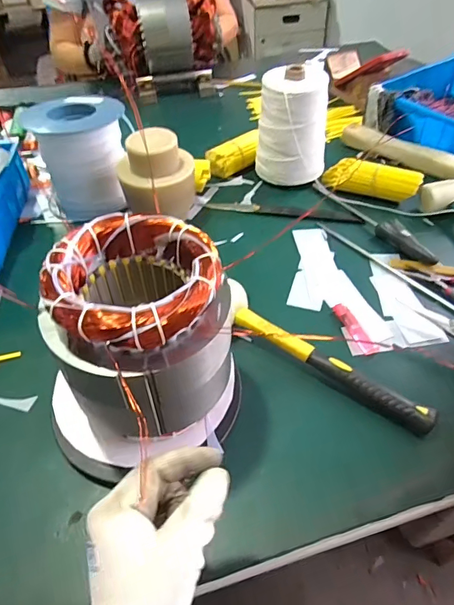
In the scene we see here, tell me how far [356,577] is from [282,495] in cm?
79.2

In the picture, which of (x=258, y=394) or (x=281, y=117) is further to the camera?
(x=281, y=117)

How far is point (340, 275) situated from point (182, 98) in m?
0.69

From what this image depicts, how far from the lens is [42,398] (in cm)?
47.3

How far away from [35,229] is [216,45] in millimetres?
666

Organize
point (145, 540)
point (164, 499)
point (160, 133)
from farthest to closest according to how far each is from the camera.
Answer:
point (160, 133) → point (164, 499) → point (145, 540)

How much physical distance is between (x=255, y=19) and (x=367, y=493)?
2.74 m

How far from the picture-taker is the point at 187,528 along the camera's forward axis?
0.825 ft

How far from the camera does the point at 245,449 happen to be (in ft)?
1.40

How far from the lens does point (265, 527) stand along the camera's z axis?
14.85 inches

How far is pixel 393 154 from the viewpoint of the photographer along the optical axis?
78.4cm

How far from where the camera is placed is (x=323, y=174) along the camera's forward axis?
0.76 meters

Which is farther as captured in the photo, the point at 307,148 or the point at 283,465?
the point at 307,148

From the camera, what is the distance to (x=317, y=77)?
66.7 centimetres

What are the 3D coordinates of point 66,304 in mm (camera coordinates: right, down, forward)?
(-114, 1, 308)

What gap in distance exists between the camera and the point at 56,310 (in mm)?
308

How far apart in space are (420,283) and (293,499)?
0.34 m

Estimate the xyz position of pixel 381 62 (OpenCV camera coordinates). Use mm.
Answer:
(315, -487, 881)

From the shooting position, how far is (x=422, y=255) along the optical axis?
59.9 cm

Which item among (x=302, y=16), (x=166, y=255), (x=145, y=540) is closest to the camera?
(x=145, y=540)

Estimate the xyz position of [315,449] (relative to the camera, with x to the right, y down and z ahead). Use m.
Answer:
(0.090, 0.150, 0.430)

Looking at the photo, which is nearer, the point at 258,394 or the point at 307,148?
the point at 258,394

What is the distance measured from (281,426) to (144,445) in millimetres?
203
